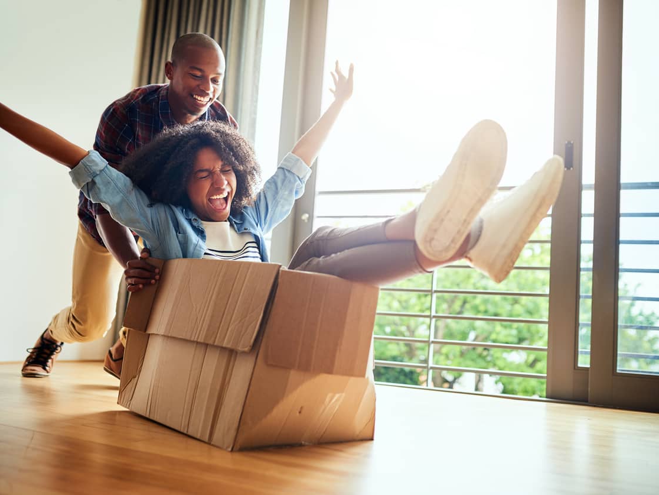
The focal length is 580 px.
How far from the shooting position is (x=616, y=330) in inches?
101

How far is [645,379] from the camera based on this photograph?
2.47 meters

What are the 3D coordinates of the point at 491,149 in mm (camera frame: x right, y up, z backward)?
(321, 195, -1146)

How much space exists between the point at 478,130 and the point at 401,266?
12.4 inches

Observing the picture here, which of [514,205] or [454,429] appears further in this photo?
[454,429]

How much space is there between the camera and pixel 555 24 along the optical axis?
294 centimetres

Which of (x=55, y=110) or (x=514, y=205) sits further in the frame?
(x=55, y=110)

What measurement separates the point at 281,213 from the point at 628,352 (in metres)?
1.70

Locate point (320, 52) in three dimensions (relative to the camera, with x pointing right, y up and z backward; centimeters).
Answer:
(-5, 116, -347)

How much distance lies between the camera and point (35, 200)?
302cm

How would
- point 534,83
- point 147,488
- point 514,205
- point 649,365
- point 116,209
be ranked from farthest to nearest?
1. point 534,83
2. point 649,365
3. point 116,209
4. point 514,205
5. point 147,488

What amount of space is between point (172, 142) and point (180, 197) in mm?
191

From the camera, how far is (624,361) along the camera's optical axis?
2543mm

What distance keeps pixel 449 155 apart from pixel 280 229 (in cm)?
188

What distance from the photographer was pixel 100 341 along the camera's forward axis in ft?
11.4

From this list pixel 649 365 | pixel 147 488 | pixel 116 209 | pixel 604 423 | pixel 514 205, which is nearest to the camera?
pixel 147 488

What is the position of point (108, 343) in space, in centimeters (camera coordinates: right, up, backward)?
(-135, -58, -357)

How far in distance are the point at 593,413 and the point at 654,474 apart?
1154mm

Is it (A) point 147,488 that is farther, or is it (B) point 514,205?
(B) point 514,205

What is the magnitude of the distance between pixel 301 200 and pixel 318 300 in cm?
223

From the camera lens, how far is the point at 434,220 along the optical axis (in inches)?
43.8

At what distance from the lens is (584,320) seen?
2.65m

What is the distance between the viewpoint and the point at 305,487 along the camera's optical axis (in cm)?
94
